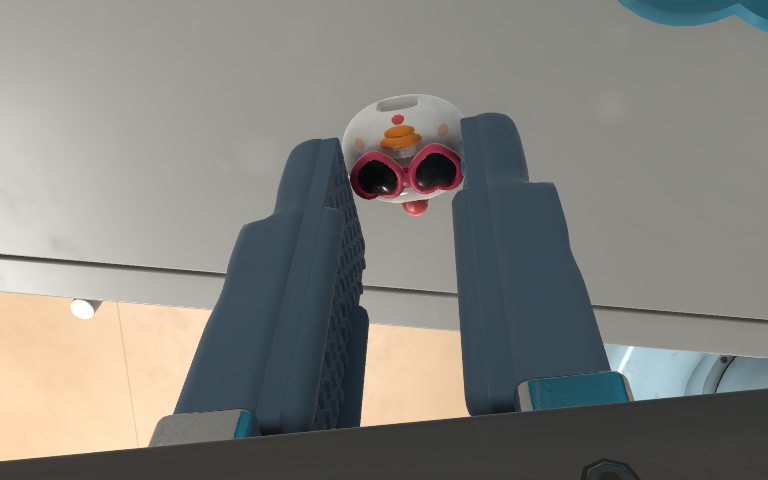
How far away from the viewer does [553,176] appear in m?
0.254

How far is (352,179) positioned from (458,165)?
0.072 ft

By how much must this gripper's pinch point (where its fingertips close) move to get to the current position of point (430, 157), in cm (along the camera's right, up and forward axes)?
(0.4, 0.5, -0.6)

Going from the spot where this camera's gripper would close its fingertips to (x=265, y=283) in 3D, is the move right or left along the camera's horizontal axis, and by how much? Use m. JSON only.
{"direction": "left", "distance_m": 0.023}

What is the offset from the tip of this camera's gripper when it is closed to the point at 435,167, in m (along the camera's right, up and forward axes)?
(0.005, 0.003, -0.006)

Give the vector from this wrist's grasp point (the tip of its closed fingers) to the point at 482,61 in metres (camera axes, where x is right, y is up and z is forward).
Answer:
(0.026, 0.046, 0.083)

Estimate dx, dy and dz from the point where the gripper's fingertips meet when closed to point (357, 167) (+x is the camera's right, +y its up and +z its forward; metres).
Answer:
(-0.011, 0.003, -0.004)

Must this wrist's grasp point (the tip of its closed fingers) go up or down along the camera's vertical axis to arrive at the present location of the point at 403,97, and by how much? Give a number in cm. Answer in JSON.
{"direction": "up", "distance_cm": 1.9}

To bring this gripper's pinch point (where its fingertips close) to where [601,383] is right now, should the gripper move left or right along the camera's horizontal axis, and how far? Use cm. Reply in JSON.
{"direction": "right", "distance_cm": 1.8}

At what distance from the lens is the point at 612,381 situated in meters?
0.078

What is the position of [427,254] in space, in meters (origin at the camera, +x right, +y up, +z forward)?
(0.016, -0.005, 0.273)

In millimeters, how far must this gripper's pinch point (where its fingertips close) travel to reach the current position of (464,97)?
98

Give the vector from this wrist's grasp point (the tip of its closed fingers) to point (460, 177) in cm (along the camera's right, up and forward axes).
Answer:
(1.0, 0.1, -0.4)

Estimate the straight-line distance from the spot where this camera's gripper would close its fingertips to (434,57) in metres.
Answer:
0.096

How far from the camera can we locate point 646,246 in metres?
0.265

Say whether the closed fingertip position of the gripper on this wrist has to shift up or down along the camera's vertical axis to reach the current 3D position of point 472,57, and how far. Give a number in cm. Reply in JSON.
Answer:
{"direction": "up", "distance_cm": 4.8}

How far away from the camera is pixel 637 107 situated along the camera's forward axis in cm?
24.0

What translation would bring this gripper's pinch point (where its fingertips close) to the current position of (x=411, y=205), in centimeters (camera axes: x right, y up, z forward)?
(0.0, -0.4, 0.3)
